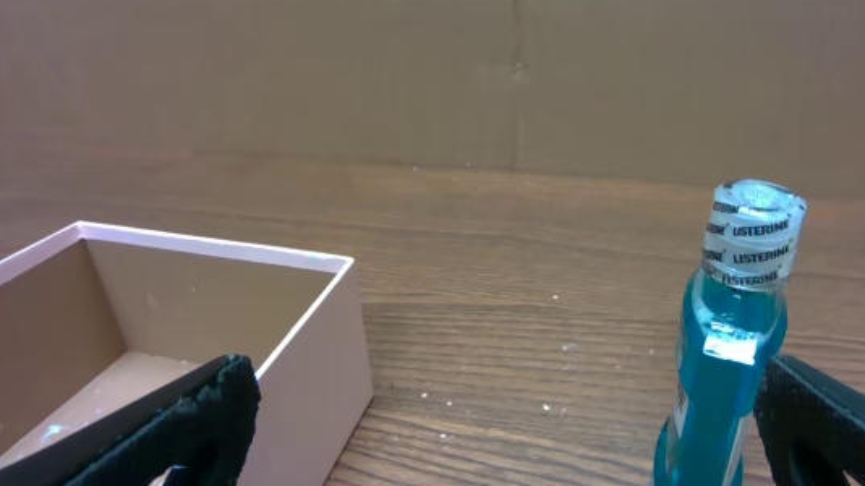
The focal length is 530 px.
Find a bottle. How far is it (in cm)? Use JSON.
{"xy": [736, 313], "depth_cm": 19.6}
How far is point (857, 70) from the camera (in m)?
0.523
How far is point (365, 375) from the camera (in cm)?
31.3
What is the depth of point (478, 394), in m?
0.333
